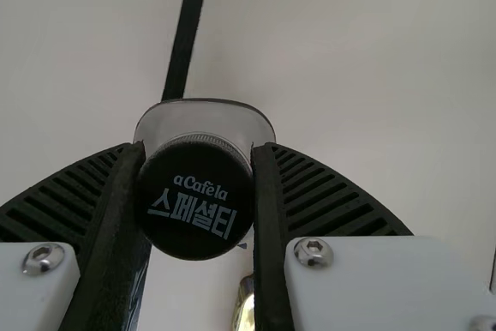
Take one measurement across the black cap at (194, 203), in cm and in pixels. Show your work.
Physical span ~ 3.7 cm
Edges: (194, 134), (194, 259)
Span in the image = 259 - 134 = 125 px
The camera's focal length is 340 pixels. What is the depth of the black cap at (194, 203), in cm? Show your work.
Depth = focal length * physical span / span in the image = 340 * 3.7 / 125 = 10.1 cm
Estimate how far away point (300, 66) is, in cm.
30.8
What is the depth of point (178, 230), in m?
0.099
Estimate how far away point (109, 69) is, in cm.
30.9
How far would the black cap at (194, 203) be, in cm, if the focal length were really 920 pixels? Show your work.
Depth = focal length * physical span / span in the image = 920 * 3.7 / 125 = 27.2 cm
